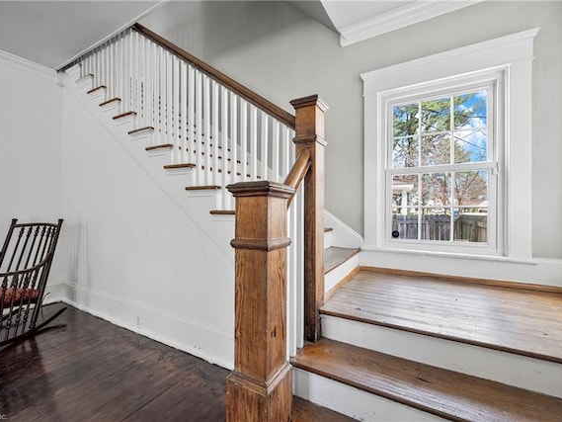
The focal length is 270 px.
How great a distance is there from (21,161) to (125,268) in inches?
67.2

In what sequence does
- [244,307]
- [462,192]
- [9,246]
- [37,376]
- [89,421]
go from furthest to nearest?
[9,246] > [462,192] > [37,376] > [89,421] > [244,307]

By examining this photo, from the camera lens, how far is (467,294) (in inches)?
70.8

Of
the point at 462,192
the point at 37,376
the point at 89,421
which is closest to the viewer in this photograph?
the point at 89,421

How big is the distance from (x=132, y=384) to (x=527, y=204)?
288 cm

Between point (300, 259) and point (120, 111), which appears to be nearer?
point (300, 259)

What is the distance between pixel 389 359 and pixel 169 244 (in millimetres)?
1688

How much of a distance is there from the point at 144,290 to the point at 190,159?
115cm

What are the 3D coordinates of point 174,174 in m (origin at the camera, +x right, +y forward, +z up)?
(-0.80, 2.04, 0.28)

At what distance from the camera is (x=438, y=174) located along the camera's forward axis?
2269mm

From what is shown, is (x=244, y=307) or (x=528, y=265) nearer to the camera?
(x=244, y=307)

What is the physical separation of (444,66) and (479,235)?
138 centimetres

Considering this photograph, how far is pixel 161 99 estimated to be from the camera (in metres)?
2.19

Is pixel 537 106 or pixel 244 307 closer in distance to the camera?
pixel 244 307

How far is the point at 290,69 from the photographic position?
2854 millimetres

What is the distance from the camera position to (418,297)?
1730 millimetres

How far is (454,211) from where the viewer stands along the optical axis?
220 centimetres

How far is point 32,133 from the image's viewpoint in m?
2.91

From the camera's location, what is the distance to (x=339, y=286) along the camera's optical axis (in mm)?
1958

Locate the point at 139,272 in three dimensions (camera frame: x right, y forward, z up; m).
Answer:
(-1.20, 2.31, -0.52)

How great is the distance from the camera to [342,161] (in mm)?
2583

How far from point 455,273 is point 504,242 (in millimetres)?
412

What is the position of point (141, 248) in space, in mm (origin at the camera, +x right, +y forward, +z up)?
(-1174, 2301, -318)
